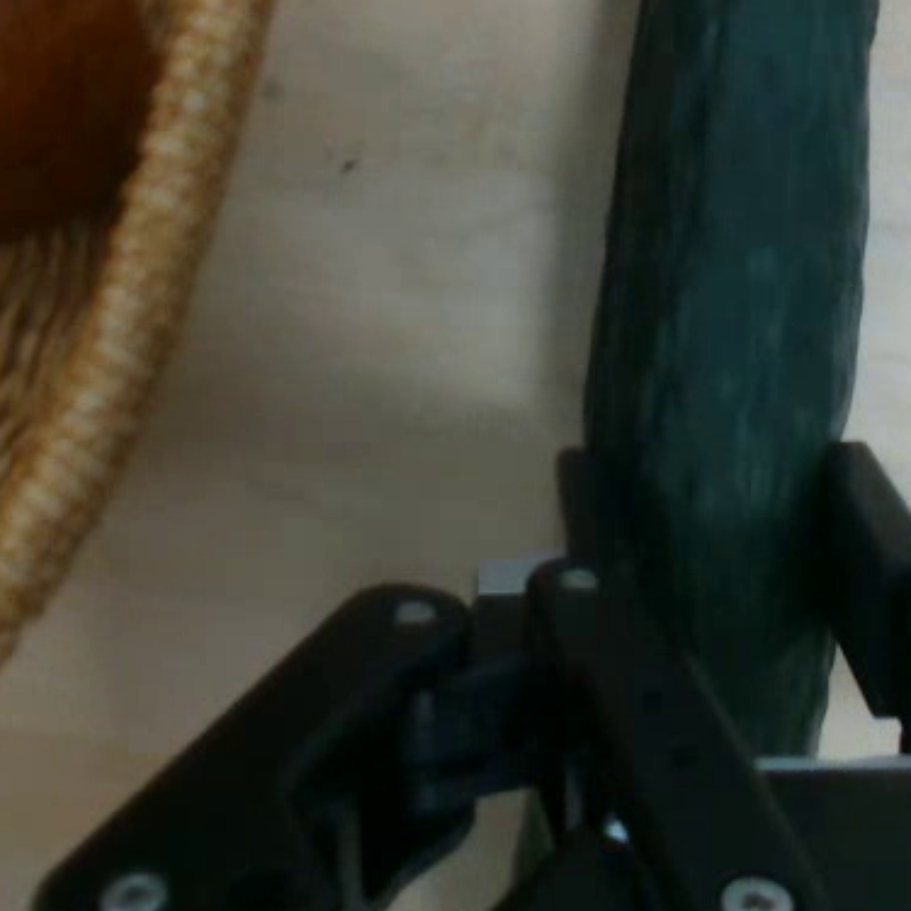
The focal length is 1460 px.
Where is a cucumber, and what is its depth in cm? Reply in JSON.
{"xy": [730, 304], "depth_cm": 18.9}
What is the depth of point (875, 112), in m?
0.242
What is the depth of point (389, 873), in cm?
14.0
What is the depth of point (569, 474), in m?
0.187
